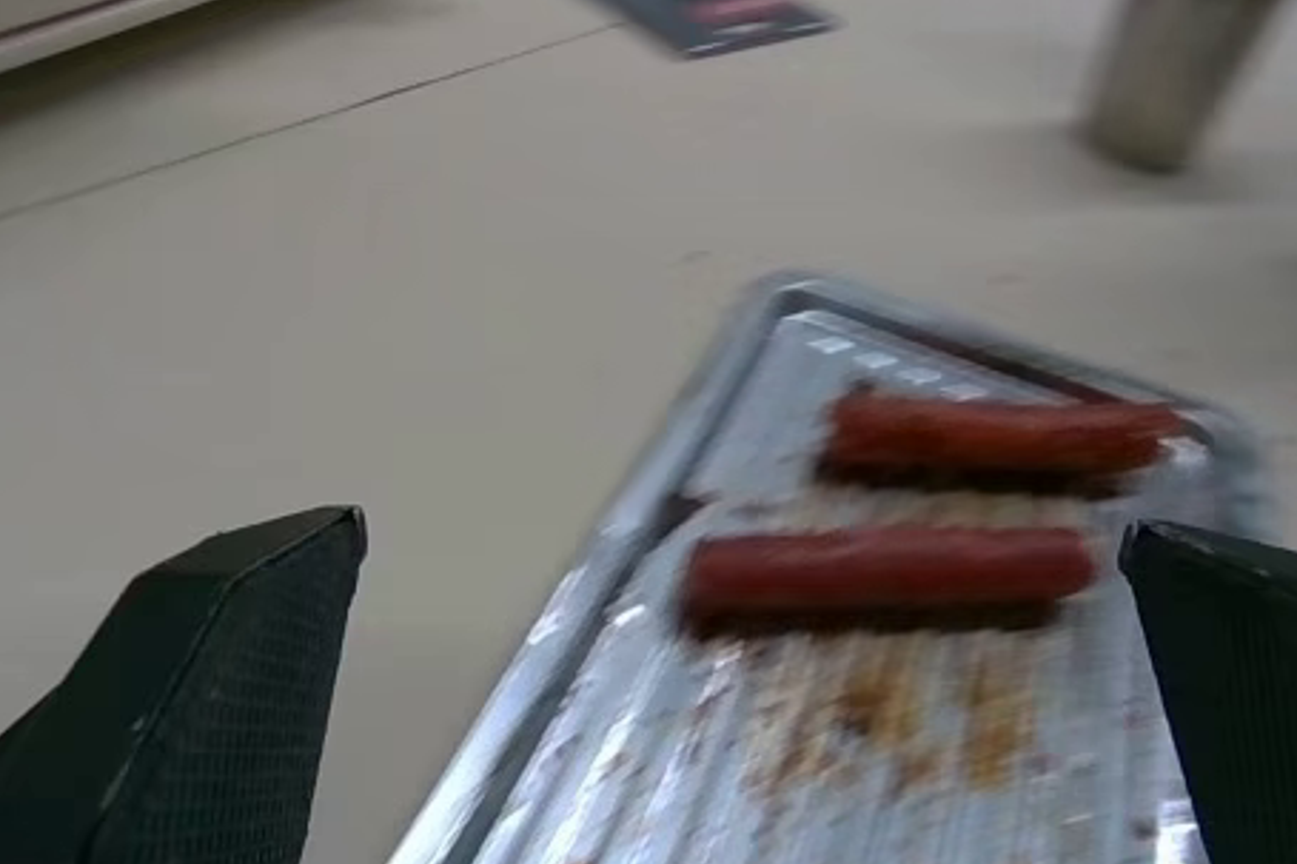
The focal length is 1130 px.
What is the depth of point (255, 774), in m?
0.076
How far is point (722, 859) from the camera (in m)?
0.196
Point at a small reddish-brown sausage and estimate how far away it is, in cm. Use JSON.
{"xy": [867, 571], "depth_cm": 23.7}
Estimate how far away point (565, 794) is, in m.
0.199
